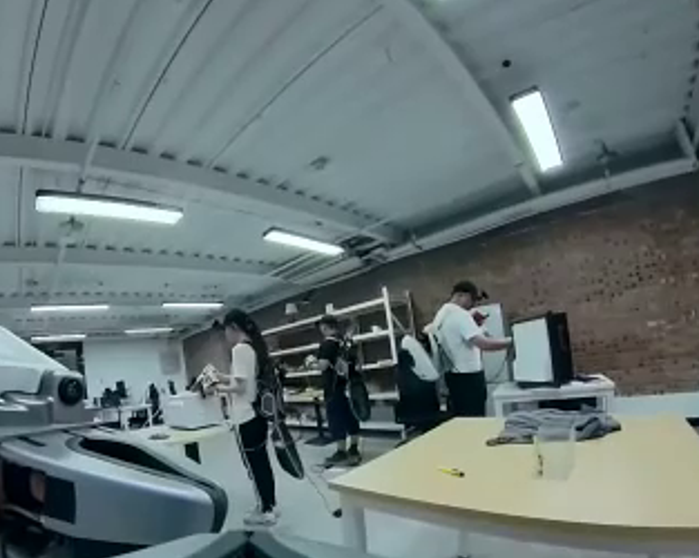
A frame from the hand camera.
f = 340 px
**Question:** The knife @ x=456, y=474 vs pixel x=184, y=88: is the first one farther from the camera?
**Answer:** No.

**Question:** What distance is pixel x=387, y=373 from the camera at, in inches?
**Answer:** About 198.8 inches.

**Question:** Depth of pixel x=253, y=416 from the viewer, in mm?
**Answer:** Estimated at 2148 millimeters.

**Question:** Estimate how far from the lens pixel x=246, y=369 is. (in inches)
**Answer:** I'd estimate 85.1 inches.

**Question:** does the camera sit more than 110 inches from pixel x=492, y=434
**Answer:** No.

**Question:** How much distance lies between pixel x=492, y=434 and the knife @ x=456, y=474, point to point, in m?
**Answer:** Close to 0.483 meters.

